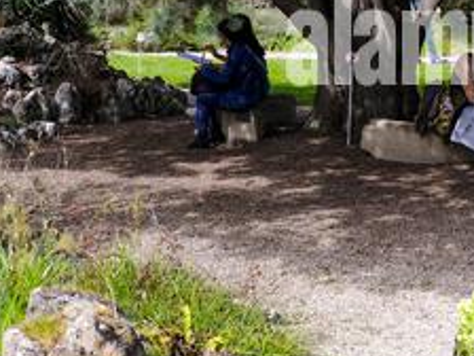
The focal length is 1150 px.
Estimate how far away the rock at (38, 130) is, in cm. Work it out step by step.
Endpoints: (23, 131), (59, 132)
Physical span ≈ 34.3 cm
Span in pixels = √((59 - 23)² + (132 - 131)²) = 36 px
Depth = focal length × physical span / span in pixels = 1150 × 34.3 / 36 = 1095.7 cm
